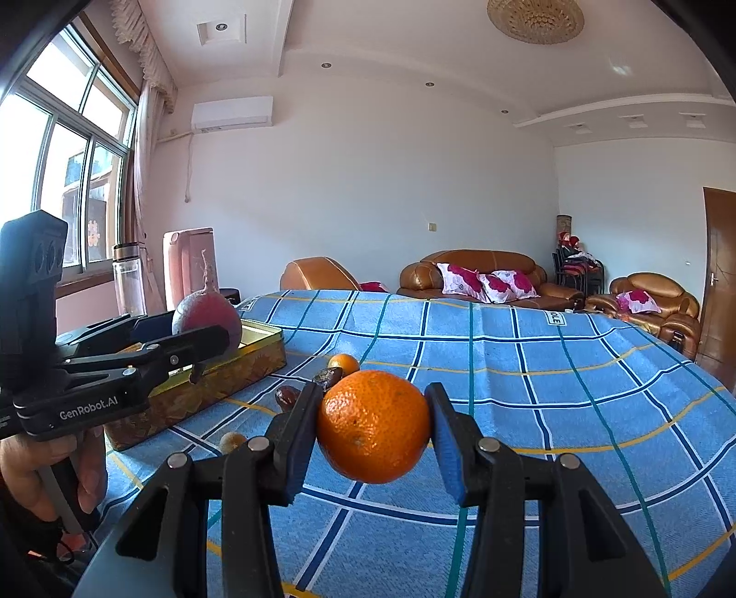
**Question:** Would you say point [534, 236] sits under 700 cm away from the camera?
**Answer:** Yes.

